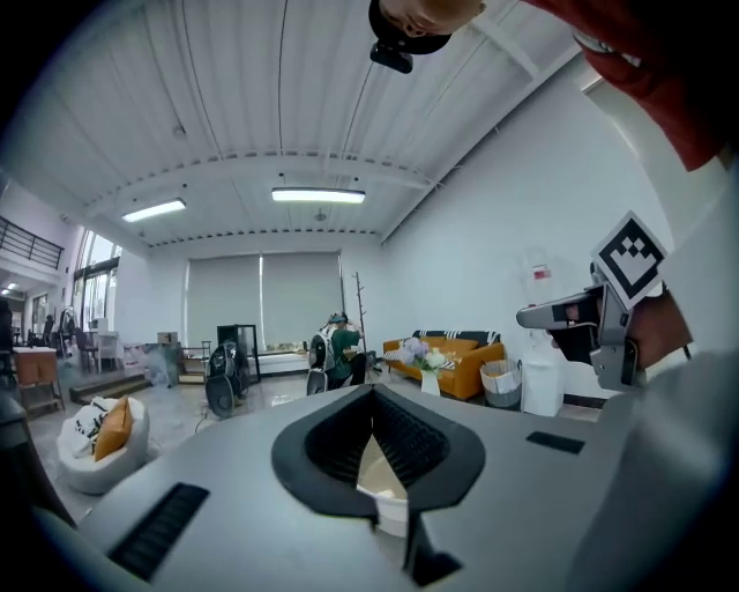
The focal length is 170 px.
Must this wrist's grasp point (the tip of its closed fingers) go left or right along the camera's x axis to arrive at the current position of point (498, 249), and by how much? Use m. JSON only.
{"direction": "right", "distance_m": 1.323}

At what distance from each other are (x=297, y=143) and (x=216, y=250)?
2.867m

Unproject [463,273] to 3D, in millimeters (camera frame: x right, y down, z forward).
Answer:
(1163, -299, 2019)

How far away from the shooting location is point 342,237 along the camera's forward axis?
372.6cm

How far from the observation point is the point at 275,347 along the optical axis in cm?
314.5

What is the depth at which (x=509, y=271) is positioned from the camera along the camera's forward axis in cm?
144.6

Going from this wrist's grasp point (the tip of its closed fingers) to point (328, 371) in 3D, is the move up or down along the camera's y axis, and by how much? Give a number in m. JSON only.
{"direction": "down", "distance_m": 0.777}

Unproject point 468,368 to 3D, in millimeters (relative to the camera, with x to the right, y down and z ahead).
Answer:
(877, 636, 1385)

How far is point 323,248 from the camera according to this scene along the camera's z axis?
359.6cm

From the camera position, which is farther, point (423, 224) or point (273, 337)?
point (273, 337)

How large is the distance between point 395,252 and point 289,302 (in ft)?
8.033

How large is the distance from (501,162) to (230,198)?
3774 millimetres

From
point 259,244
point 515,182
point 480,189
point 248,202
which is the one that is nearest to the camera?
point 515,182

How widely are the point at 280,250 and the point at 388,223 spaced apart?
2.384 metres

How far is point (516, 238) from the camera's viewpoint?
1342 millimetres

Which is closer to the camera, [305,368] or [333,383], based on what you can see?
[333,383]

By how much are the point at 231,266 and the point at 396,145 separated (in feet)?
11.931

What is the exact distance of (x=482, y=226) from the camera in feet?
5.573

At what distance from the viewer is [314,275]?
11.736 feet

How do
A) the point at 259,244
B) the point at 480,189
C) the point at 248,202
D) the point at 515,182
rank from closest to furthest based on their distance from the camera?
the point at 515,182
the point at 480,189
the point at 248,202
the point at 259,244

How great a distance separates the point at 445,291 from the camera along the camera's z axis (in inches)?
92.29

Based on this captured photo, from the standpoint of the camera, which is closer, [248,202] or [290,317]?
[248,202]

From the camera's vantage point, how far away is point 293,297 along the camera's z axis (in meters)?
3.421

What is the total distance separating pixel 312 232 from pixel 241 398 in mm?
3240

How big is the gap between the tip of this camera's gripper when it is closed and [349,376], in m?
2.017

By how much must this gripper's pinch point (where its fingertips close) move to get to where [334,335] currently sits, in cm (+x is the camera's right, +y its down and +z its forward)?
(-41.4, 38.1, 180.6)

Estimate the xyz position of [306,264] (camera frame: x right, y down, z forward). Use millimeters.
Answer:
(-1348, -702, 3532)
